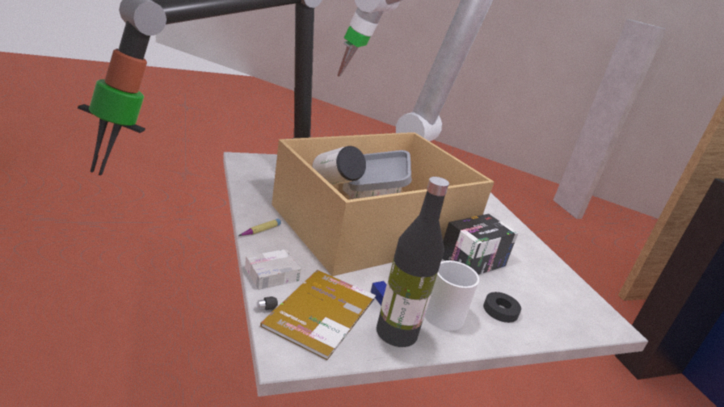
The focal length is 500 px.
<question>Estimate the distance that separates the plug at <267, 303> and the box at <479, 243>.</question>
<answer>Approx. 452 mm</answer>
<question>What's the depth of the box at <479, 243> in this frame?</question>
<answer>Approx. 1033 mm</answer>
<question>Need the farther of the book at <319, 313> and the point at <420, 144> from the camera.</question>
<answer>The point at <420, 144></answer>
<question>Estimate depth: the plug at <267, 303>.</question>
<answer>Approx. 861 mm</answer>
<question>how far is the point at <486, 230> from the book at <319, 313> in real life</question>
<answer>Approx. 428 mm</answer>
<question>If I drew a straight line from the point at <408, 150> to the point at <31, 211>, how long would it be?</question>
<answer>Approx. 2076 mm</answer>
